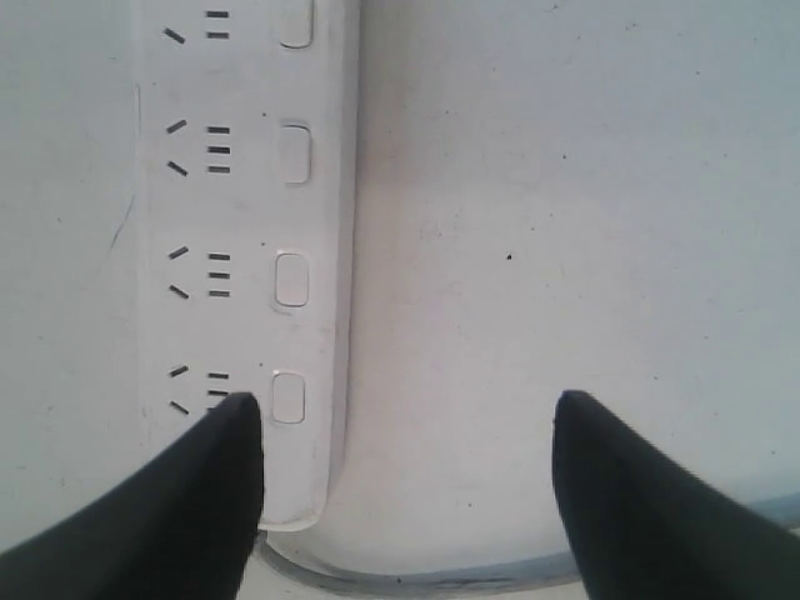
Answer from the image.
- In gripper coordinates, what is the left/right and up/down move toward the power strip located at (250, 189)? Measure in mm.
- Left: 52mm, up: 24mm
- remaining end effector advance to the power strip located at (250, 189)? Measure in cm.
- Roughly 10.7cm
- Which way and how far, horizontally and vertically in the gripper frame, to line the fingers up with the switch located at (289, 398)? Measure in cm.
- Left: 4.0cm, down: 4.6cm
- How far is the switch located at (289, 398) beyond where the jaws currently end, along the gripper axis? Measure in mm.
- Roughly 87mm
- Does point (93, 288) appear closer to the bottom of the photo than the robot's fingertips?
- No
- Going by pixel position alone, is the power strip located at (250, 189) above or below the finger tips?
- Above
